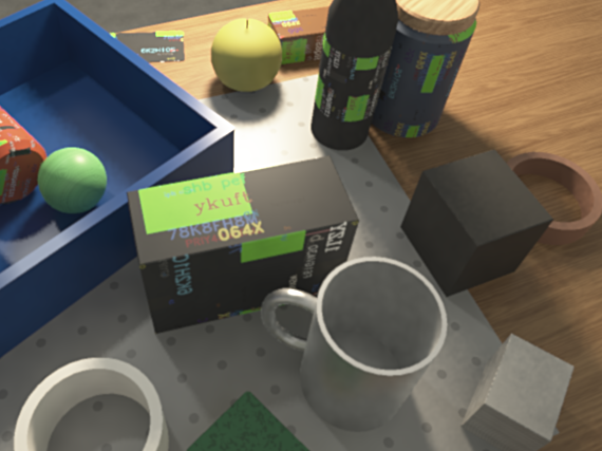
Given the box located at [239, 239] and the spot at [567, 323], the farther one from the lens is the spot at [567, 323].
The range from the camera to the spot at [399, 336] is 44 cm.
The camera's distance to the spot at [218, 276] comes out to 42 cm.
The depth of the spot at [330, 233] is 42 cm.
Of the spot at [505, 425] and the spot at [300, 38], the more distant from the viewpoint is the spot at [300, 38].
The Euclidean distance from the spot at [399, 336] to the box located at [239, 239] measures 14 cm.
